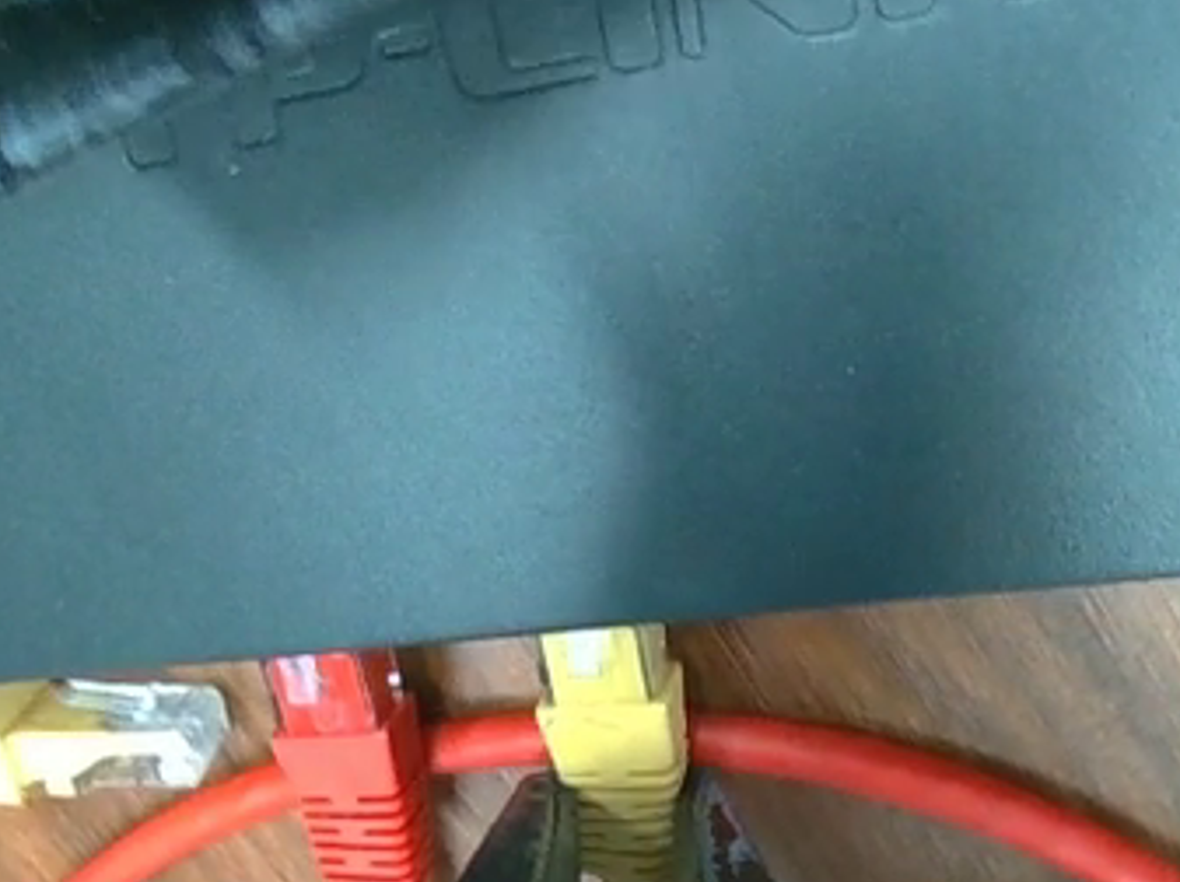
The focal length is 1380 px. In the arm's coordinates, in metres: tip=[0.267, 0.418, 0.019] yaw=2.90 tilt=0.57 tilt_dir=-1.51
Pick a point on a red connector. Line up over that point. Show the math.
Red connector: at (348, 747)
Going straight down, the gripper lands at: (624, 785)
Offset right in the image ≈ -0.026 m
Offset up in the image ≈ 0.007 m
Image right, in the arm's axes = (cos(yaw), sin(yaw)) = (cos(2.90), sin(2.90)) = (-0.971, 0.239)
Image up, in the arm's axes = (-sin(yaw), cos(yaw)) = (-0.239, -0.971)
Move = offset right × image right + offset up × image up = -0.026 × (-0.971, 0.239) + 0.007 × (-0.239, -0.971) = (0.024, -0.013) m
Target = tip + move = (0.267, 0.418) + (0.024, -0.013) = (0.291, 0.405) m
Length of the move = √(0.024² + (-0.013)²) = 0.027 m
Lined up before moving (within 0.02 m)? 0.027 ≥ 0.02, so no
